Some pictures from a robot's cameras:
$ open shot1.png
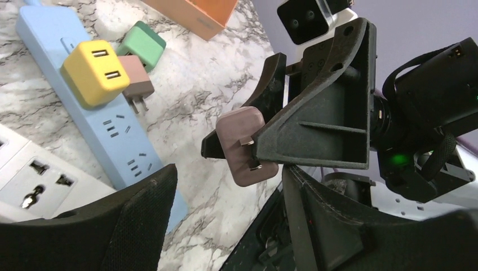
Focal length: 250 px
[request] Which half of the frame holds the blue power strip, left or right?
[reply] left
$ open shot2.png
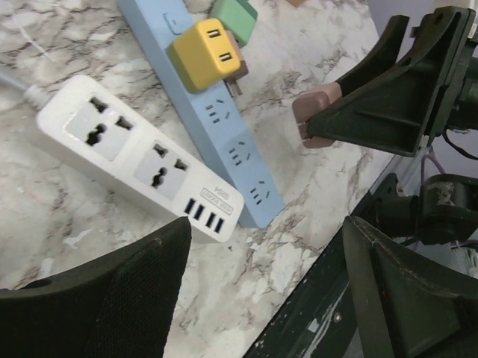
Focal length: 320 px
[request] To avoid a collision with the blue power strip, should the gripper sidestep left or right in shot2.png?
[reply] right
